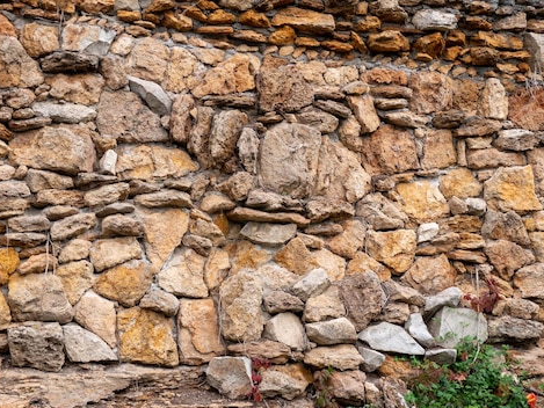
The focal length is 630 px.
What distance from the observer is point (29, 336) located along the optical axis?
2962 mm

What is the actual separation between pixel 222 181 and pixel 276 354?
3.25ft

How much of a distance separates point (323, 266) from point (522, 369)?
4.10 feet

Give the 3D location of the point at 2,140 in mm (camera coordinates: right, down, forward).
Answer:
(-1389, -326, 3219)

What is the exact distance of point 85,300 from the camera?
319 cm

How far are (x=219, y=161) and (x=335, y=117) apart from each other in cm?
77

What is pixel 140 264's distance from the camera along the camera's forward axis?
329cm

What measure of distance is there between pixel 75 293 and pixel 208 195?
2.88ft

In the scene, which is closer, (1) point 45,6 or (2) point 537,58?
(1) point 45,6

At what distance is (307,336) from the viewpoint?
10.9ft

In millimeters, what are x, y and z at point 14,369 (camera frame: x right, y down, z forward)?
(-1222, 784, 2959)

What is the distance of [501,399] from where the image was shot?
3330 millimetres

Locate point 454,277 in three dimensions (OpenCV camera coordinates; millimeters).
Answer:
(1091, 442, 3800)

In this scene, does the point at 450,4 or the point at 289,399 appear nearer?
the point at 289,399

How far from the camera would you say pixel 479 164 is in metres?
3.94

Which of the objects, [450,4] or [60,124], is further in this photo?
[450,4]

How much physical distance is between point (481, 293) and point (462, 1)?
1.81 meters

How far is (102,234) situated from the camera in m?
3.28

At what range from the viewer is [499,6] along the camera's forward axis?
4.05 metres

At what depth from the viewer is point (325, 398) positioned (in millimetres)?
3179

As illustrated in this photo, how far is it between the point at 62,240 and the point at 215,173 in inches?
35.6
